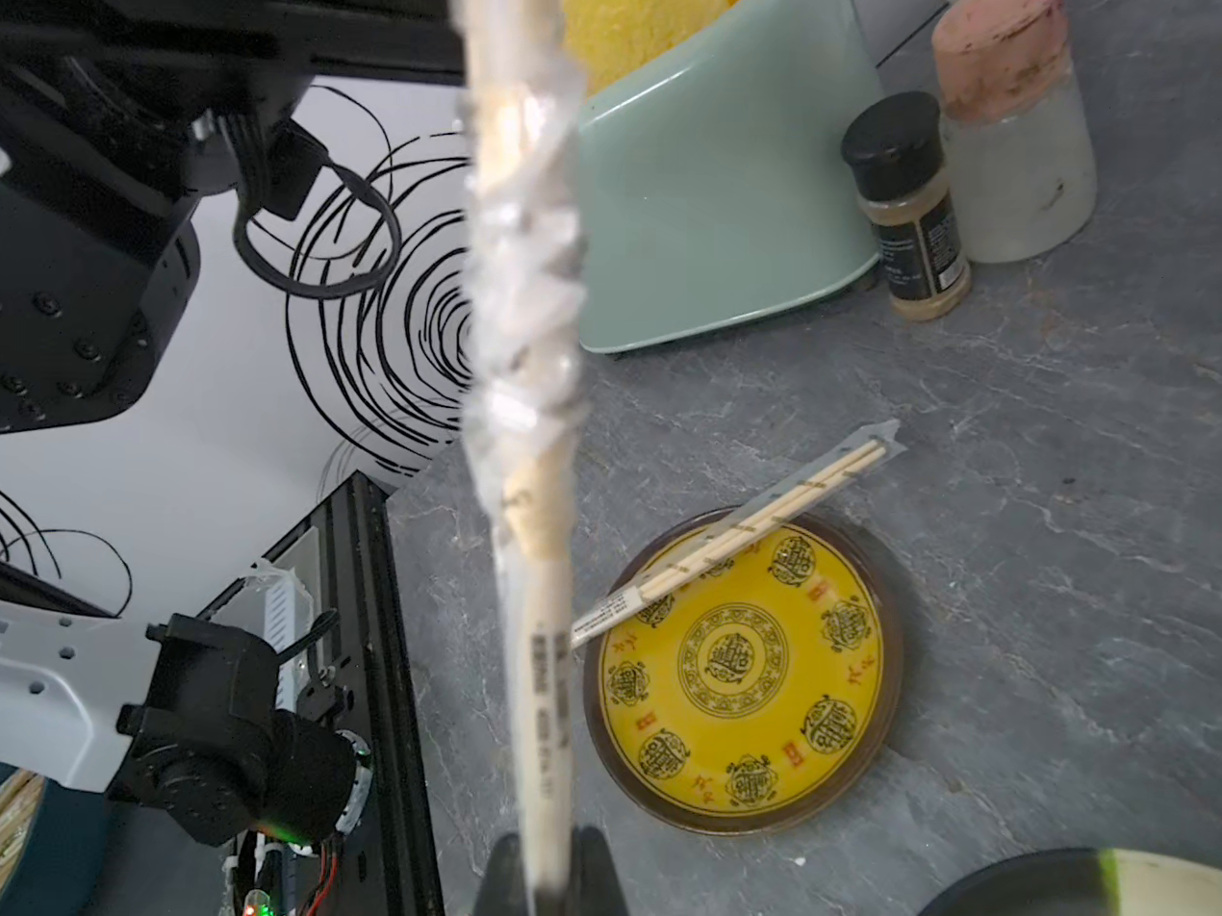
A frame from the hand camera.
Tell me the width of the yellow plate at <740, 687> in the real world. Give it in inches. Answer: about 5.5 in
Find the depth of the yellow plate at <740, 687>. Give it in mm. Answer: about 302 mm
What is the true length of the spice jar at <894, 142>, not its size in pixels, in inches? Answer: about 4.3 in
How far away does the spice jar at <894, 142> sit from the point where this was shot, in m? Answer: about 0.288 m
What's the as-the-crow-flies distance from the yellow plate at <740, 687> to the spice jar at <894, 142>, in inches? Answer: about 9.4 in
